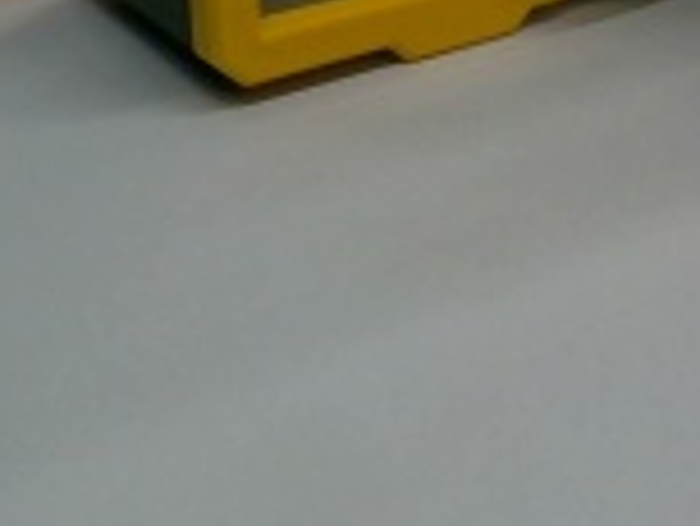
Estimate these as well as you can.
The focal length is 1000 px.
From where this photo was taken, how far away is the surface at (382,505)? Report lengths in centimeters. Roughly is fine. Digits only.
19
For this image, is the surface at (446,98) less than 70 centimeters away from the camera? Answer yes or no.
Yes
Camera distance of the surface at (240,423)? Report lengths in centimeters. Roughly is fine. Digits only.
21
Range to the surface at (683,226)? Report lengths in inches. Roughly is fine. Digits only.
11
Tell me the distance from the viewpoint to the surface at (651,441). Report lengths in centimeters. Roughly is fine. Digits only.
21
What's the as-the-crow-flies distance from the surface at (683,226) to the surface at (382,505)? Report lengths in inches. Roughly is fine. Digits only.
5
